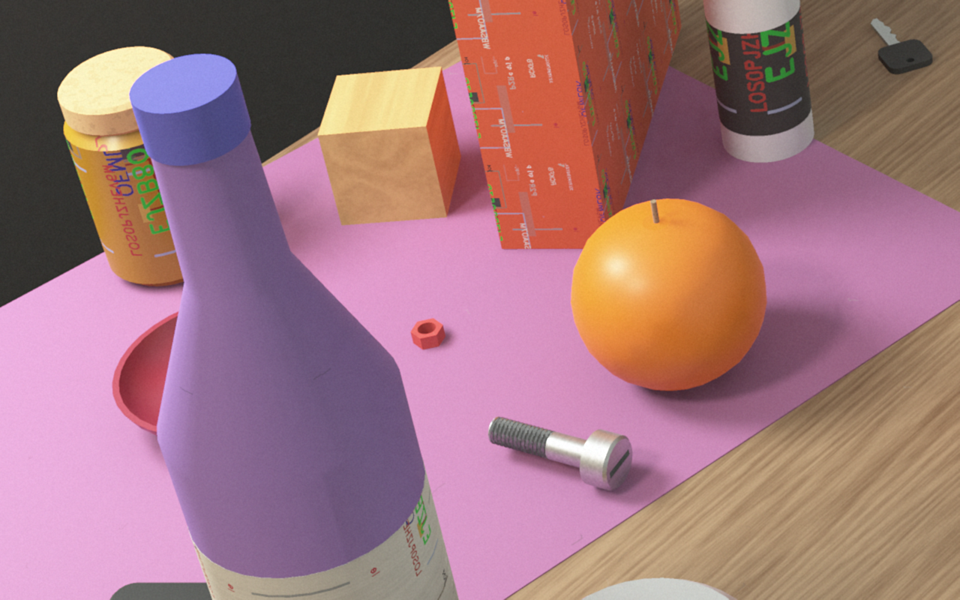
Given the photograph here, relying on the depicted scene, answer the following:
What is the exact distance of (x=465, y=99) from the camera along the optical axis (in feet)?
3.836

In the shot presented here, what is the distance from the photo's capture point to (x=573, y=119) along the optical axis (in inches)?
39.39

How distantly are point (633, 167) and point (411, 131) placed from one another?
10.9 centimetres

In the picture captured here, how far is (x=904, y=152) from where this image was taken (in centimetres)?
106.2

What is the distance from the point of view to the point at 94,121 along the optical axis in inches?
40.35

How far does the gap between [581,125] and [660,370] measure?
13.7 cm

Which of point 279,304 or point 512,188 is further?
point 512,188

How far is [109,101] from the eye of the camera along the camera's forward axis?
1.025 m

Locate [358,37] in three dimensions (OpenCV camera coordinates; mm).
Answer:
(-89, -191, 1653)

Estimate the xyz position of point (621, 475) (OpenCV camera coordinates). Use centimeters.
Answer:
(5.6, 7.0, 90.7)

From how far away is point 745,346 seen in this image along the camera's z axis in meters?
0.927

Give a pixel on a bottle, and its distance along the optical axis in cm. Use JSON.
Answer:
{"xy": [274, 381], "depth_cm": 65.1}

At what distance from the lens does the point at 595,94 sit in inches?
39.92

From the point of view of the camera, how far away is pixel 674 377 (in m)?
0.921

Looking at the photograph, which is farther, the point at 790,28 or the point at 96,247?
the point at 96,247

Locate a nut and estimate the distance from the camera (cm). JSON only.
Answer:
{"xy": [427, 334], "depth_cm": 100.3}

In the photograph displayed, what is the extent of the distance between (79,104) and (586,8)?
233 mm

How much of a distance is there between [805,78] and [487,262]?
0.567 ft

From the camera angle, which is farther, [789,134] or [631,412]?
[789,134]
